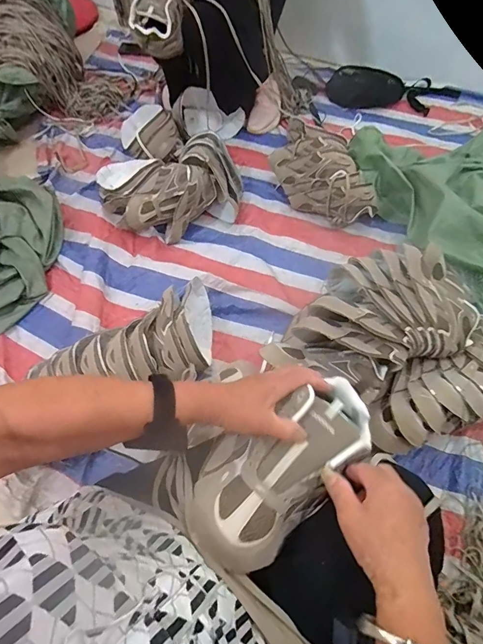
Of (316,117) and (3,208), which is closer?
(3,208)

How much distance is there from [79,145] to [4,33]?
0.437 meters

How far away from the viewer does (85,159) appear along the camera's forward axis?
1.273 m

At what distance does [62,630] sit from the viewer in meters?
0.194

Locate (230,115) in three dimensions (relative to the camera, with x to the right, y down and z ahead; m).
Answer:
(-0.038, -0.724, 1.304)

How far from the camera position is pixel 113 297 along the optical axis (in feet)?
3.272

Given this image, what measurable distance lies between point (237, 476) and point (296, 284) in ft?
2.247

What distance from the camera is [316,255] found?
1064 mm

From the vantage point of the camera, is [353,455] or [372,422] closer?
[353,455]

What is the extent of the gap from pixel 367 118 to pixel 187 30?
697 mm

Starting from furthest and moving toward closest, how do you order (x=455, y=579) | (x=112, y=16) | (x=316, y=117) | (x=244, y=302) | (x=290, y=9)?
(x=112, y=16) > (x=290, y=9) > (x=316, y=117) > (x=244, y=302) > (x=455, y=579)

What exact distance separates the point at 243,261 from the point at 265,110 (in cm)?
65.9

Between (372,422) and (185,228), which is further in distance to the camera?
(185,228)

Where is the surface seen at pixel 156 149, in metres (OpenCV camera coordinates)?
(-0.268, -0.545, 1.177)

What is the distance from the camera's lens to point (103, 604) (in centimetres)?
22.6

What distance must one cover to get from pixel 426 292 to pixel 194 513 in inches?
22.27

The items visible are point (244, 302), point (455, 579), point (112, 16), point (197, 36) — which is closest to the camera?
point (455, 579)

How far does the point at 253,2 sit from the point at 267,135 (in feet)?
1.189

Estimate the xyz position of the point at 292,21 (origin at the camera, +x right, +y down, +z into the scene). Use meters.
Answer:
(0.211, -1.236, 1.533)

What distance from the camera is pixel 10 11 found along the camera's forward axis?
123.8 centimetres

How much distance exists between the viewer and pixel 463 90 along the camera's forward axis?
1408 millimetres

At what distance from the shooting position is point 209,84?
1146 mm

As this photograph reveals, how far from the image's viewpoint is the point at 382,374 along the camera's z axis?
0.724 m
